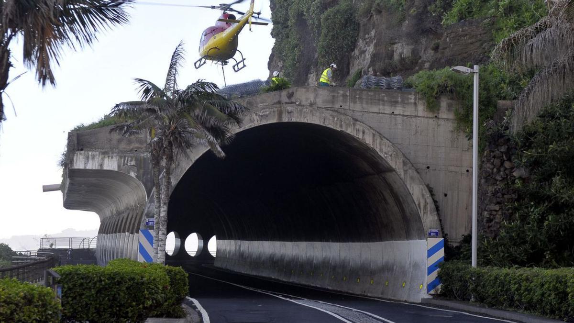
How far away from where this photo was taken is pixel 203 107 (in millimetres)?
24328

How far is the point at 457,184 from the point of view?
28.6m

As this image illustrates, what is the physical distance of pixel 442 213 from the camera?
28297 millimetres

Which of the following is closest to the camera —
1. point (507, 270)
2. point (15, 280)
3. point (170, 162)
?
point (15, 280)

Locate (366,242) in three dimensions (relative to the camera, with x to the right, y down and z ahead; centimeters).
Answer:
(355, 363, 3238)

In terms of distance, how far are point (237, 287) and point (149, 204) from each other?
389 inches

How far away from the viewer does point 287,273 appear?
41188mm

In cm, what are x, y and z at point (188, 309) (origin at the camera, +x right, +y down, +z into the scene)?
(-279, 421, 2047)

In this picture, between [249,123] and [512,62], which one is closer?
[512,62]

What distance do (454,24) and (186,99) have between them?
21587 millimetres

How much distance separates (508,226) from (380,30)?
26.1m

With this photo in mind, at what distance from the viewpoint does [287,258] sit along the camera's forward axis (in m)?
42.2

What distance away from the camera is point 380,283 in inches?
1180

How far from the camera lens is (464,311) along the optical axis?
21.5 metres

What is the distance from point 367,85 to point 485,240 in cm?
786

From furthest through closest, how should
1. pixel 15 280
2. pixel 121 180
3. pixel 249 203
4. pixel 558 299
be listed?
pixel 249 203
pixel 121 180
pixel 558 299
pixel 15 280

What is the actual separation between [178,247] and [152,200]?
153 feet

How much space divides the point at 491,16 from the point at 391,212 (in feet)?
48.7

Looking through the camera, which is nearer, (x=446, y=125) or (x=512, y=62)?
(x=512, y=62)

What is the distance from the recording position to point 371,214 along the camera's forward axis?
31.3 m

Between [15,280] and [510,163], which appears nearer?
[15,280]

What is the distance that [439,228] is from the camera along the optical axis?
88.6 ft

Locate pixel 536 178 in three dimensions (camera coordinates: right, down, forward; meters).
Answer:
(8.97, 0.62, 25.95)
